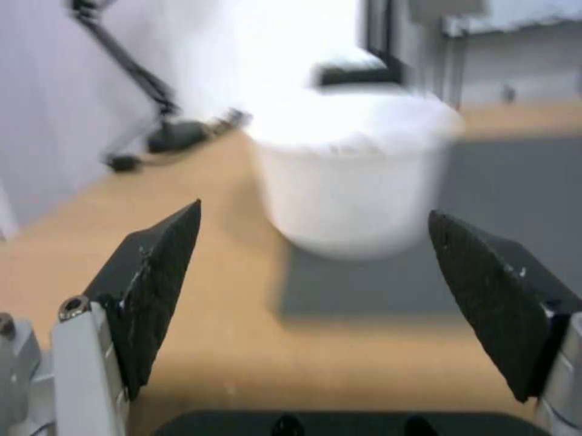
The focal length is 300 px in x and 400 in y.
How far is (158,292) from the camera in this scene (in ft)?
0.30

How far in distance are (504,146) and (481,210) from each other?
25.9 centimetres

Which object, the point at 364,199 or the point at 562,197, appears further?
the point at 562,197

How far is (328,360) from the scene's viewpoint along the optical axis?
0.23m

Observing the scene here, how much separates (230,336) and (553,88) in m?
3.49

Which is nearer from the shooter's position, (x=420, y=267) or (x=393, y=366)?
(x=393, y=366)

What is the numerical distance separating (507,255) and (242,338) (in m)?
0.21

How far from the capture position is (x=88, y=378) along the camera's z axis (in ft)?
0.20

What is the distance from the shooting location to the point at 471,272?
0.10 meters

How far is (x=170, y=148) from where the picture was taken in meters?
0.64

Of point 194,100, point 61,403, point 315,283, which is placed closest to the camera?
point 61,403

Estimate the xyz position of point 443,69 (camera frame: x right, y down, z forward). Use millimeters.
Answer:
(1403, -1032, 2698)

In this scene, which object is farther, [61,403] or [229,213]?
[229,213]

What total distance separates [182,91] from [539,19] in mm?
2952

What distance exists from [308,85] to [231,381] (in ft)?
2.24

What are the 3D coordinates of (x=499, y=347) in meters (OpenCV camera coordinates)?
(0.061, 0.028, 0.086)

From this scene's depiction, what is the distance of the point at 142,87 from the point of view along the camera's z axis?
65.5 centimetres

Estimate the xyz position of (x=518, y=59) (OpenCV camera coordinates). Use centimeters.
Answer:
(200.2, -105.3, 257.8)

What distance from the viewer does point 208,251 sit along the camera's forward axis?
352mm

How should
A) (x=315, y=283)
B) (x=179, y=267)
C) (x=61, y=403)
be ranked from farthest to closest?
(x=315, y=283)
(x=179, y=267)
(x=61, y=403)

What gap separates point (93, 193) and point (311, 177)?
0.45m

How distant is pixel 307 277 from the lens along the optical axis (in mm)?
303

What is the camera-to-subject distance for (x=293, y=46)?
775 mm
